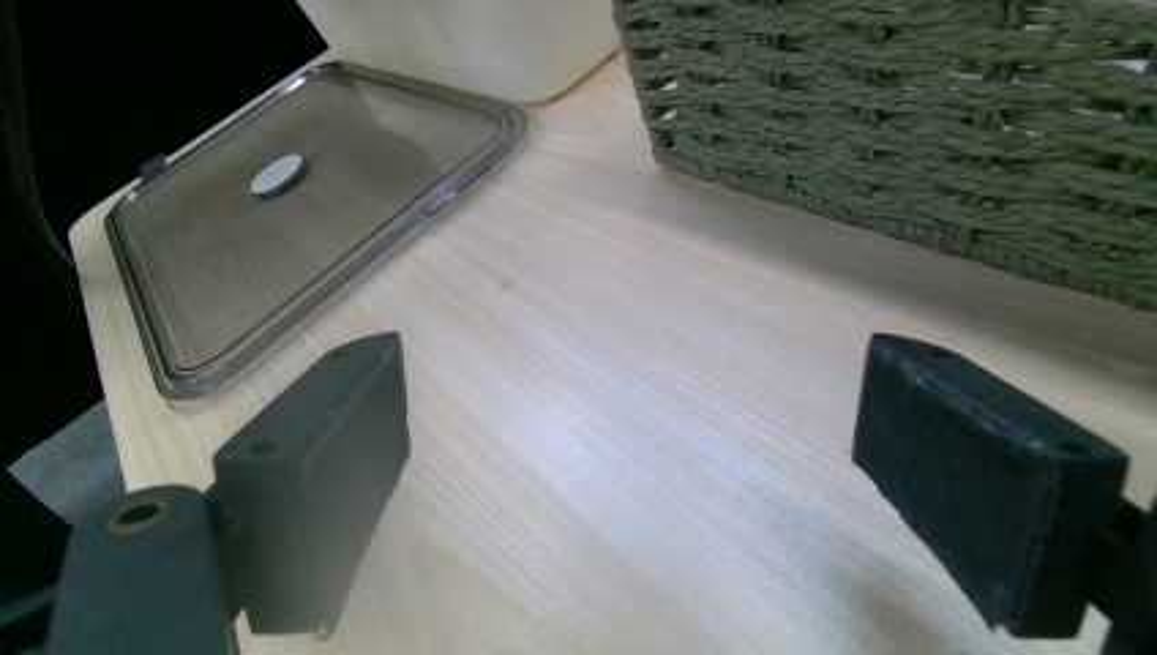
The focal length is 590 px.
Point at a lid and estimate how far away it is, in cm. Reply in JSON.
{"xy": [246, 233], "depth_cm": 32.6}
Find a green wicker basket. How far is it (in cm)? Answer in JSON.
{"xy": [942, 121], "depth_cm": 13.9}
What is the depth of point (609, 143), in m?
0.259
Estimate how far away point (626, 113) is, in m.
0.271
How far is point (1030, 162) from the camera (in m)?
0.131
